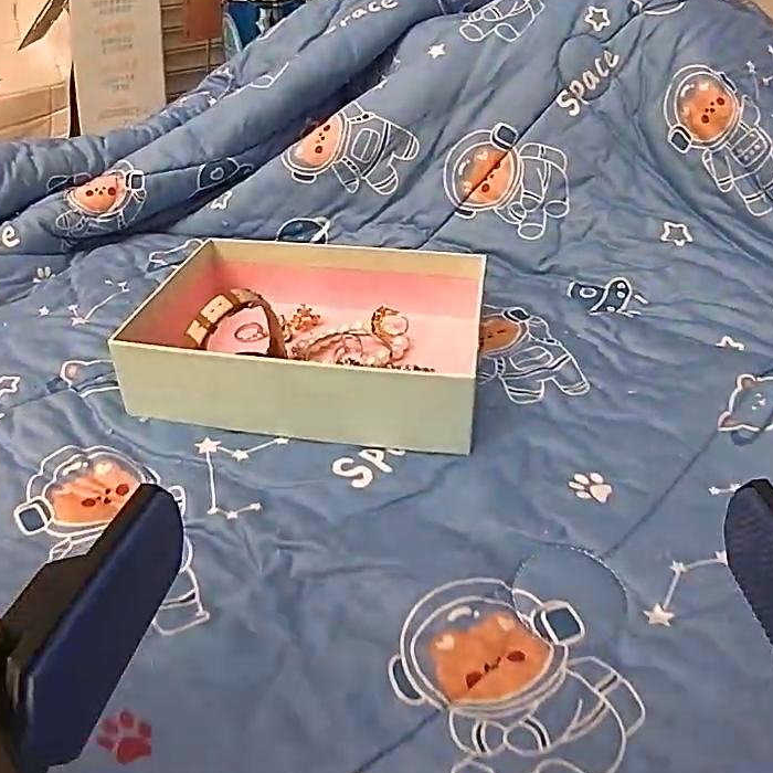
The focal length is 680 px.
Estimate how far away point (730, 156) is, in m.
0.530
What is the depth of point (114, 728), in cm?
18.0
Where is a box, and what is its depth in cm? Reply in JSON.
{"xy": [166, 378], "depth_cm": 33.9}
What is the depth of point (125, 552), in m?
0.087
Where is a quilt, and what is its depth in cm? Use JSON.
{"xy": [448, 731], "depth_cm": 20.5}
